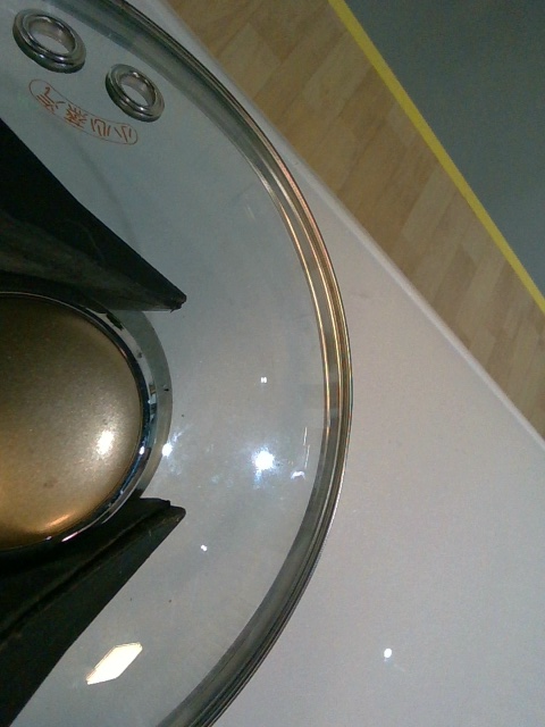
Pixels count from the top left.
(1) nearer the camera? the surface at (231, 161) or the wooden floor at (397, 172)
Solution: Looks like the surface at (231, 161).
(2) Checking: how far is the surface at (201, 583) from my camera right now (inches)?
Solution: The surface at (201, 583) sits about 6.9 inches away.
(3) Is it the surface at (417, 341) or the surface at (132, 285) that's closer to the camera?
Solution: The surface at (132, 285) is the nearer one.
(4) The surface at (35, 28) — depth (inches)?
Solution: Depth: 5.2 inches.
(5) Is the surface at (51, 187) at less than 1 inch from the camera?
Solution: No
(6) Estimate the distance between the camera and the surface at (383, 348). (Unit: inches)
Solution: Its depth is about 11.8 inches.
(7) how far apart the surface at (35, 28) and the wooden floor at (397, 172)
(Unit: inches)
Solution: Estimated: 56.0 inches.
